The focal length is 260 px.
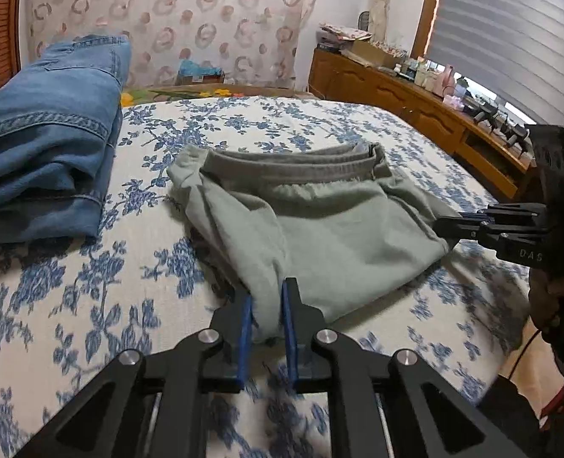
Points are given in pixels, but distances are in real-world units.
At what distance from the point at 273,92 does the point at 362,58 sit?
828mm

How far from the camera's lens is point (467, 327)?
6.23 inches

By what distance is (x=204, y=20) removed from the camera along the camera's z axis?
54.71 inches

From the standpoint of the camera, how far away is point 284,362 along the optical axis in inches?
4.98

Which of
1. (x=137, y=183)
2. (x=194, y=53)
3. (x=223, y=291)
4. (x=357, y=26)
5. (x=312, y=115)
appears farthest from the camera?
(x=357, y=26)

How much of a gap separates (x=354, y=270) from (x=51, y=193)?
0.680 ft

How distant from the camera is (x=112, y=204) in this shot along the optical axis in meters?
0.18

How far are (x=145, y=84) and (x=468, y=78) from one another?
7.766 feet

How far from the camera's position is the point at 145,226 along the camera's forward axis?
16.9 centimetres

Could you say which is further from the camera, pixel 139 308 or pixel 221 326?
pixel 139 308

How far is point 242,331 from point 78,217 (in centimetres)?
14.3

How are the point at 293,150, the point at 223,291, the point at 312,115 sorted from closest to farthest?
the point at 223,291 < the point at 293,150 < the point at 312,115

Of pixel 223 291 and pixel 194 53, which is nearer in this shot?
pixel 223 291

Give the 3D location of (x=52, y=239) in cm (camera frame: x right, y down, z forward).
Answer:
(-17.1, 1.0, 13.8)

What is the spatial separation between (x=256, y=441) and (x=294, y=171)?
6.75 inches

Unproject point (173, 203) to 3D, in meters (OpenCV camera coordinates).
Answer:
(-0.084, -0.020, 0.191)

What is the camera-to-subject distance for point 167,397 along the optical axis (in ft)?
0.16

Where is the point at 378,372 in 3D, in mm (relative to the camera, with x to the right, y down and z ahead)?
(29, 43, 66)

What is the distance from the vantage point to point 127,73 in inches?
8.58

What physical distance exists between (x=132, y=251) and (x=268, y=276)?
0.322 ft

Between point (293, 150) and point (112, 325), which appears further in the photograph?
point (293, 150)

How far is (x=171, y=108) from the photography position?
316 mm

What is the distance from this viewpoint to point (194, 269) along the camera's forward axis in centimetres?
15.5
